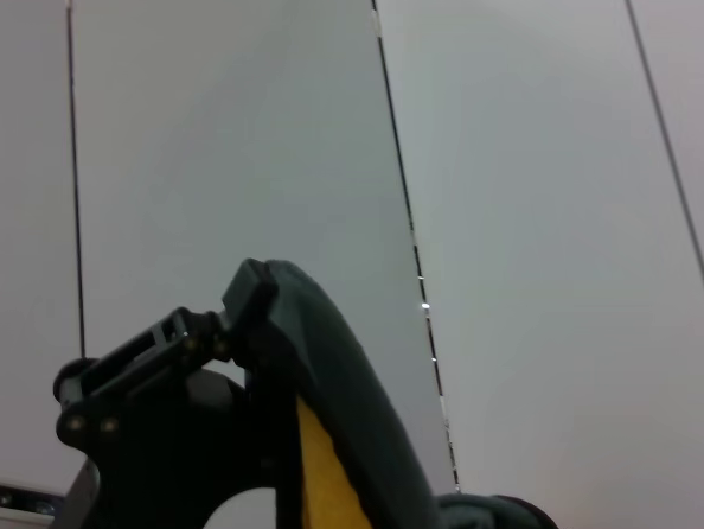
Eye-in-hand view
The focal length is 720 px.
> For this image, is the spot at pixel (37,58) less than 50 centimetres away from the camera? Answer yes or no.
No.
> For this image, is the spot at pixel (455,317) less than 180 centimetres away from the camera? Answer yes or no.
Yes.
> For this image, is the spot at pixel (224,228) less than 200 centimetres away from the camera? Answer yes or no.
Yes.
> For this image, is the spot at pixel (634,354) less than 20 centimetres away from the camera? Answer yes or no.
No.
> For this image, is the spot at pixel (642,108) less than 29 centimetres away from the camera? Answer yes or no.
No.
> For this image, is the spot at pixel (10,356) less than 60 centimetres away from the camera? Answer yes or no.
No.
